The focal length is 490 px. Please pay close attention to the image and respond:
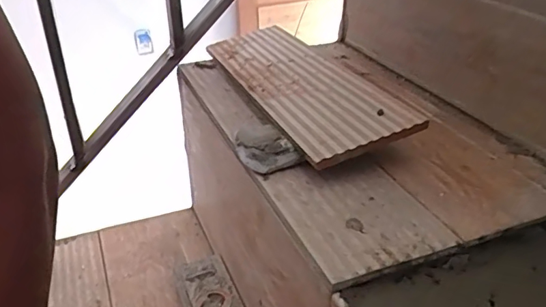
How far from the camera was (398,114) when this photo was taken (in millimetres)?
408

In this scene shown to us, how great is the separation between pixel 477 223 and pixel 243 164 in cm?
18.7

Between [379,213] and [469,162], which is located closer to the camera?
[379,213]

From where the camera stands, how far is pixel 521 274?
0.323 m

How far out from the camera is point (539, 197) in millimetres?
373

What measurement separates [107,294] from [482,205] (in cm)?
43.1

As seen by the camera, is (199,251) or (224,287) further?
(199,251)

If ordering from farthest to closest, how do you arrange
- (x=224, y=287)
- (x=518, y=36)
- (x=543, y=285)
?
(x=224, y=287) → (x=518, y=36) → (x=543, y=285)

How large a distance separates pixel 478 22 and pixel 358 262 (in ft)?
0.971

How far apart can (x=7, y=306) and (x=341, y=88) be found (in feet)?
1.046

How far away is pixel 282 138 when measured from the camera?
0.420 meters

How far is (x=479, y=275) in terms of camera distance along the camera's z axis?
1.057 ft

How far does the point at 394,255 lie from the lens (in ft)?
1.043

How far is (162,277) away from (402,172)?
1.117 feet

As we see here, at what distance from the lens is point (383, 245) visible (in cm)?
32.7

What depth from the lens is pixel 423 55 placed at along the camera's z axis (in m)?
0.605

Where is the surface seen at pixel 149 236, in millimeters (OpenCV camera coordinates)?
(-170, 114, 676)

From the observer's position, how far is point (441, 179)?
395mm

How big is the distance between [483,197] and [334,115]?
5.49 inches

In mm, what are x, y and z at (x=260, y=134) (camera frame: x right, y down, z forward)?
(-11, -17, 444)

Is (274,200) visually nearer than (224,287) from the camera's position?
Yes

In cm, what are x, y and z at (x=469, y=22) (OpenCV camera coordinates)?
(19.4, -13.0, 48.6)

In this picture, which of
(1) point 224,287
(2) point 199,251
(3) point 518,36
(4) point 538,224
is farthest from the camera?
(2) point 199,251
